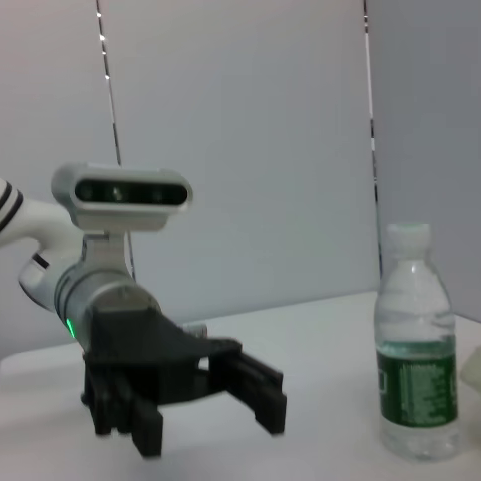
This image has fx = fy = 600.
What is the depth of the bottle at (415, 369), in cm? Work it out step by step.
Real span ≈ 18.1 cm
Opposite edges: (411, 224), (419, 460)
Apparent span = √((419 − 411)² + (460 − 224)²) = 236 px
Distance from the camera = focal length × real span ÷ apparent span = 600 × 18.1 ÷ 236 = 46.0 cm
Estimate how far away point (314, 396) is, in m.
0.604
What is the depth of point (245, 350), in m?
0.762
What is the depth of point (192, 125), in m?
0.883
